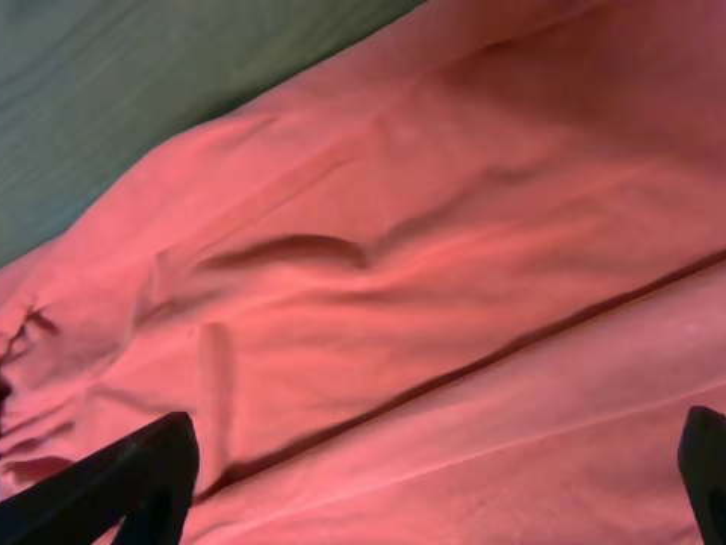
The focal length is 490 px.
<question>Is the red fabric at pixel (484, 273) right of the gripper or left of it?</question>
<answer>Right.</answer>
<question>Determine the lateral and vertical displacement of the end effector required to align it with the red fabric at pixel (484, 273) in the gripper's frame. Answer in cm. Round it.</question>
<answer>Right by 2 cm; down by 2 cm.</answer>
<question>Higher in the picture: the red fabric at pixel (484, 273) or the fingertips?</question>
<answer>The red fabric at pixel (484, 273).</answer>
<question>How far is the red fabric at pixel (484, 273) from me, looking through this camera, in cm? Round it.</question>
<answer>22 cm.</answer>
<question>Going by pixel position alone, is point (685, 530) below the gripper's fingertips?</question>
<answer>Yes.</answer>
